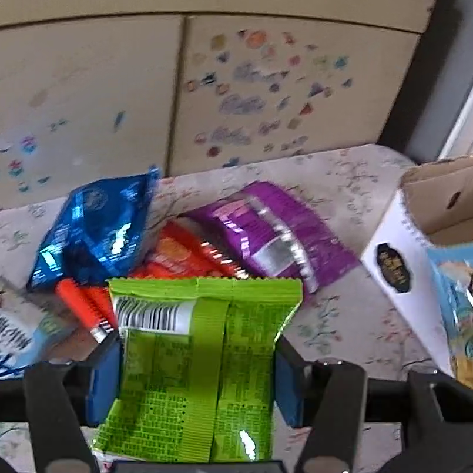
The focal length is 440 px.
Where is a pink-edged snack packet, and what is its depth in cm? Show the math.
Pixel: (272, 232)
Endpoints: (229, 195), (329, 283)
Size in the image = √((329 − 229)² + (283 − 195)²) = 133 px
Real size ≈ 9.7 cm
Distance from the camera = focal length × real size / size in the image = 440 × 9.7 / 133 = 32.1 cm
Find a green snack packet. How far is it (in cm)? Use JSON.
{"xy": [194, 399], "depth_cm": 12.9}
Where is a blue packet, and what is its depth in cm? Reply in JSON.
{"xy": [92, 242], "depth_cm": 25.6}
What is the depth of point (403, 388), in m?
0.089
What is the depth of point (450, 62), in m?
0.426
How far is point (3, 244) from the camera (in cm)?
30.6
